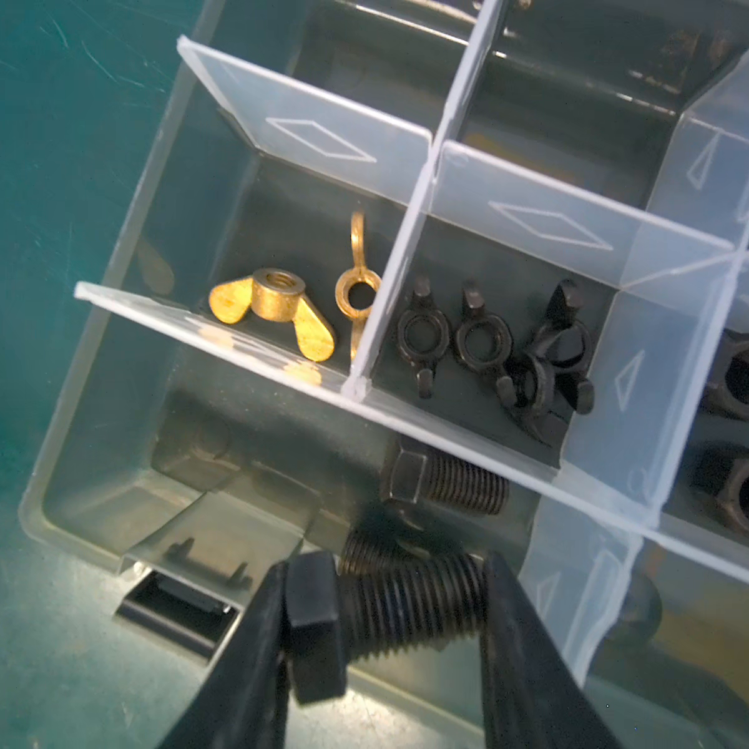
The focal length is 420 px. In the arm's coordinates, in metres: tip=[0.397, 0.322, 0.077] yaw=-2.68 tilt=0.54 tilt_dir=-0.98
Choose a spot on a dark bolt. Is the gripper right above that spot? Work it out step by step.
Dark bolt: at (424, 474)
Spot straight below the gripper: (383, 606)
Gap right in the picture: about 0.012 m
Gap up in the picture: about 0.021 m
Picture right, in the arm's axes = (cos(yaw), sin(yaw)) = (cos(-2.68), sin(-2.68)) = (-0.895, -0.445)
Picture up, in the arm's axes = (-sin(yaw), cos(yaw)) = (0.445, -0.895)
Move = gap right * picture right + gap up * picture up = 0.012 * (-0.895, -0.445) + 0.021 * (0.445, -0.895) = (-0.001, -0.024) m
New position = tip + move = (0.397, 0.322) + (-0.001, -0.024) = (0.396, 0.298) m
Distance to move = sqrt((-0.001)^2 + (-0.024)^2) = 0.024 m
Lined up (within 0.02 m)? 0.024 >= 0.02, so no
